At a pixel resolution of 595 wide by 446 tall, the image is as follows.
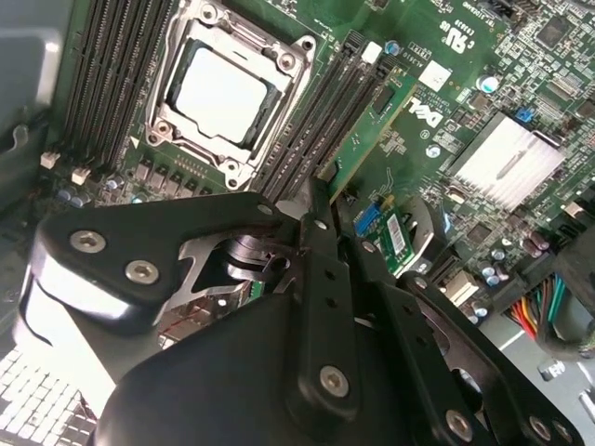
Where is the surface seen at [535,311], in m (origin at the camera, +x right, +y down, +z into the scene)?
(0.148, 0.057, 0.225)

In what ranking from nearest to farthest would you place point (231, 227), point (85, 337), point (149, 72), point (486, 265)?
point (85, 337) → point (231, 227) → point (149, 72) → point (486, 265)

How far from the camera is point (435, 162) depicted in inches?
8.67

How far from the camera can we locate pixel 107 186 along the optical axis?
0.809 feet

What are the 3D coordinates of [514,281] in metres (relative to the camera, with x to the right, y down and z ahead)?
(0.144, 0.040, 0.241)

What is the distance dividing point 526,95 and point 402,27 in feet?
0.255

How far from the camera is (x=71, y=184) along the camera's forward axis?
0.822 feet

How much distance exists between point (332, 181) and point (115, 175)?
15.8 centimetres

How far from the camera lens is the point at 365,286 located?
11.0cm

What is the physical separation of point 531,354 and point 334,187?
0.178m

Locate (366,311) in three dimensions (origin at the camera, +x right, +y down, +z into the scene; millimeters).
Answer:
(20, 26, 104)

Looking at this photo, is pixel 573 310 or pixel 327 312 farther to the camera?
pixel 573 310

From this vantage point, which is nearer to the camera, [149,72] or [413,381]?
[413,381]

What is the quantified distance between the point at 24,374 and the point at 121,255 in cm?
44.9

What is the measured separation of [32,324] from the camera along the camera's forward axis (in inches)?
3.14

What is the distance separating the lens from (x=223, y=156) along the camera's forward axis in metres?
0.227

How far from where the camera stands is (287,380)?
0.067m

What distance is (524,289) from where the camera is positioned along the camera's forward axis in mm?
232

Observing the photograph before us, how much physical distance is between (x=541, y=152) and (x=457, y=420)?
186mm

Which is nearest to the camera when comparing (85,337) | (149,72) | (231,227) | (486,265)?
(85,337)

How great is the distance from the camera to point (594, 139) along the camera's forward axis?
0.672ft

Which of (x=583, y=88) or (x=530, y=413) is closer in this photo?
(x=530, y=413)
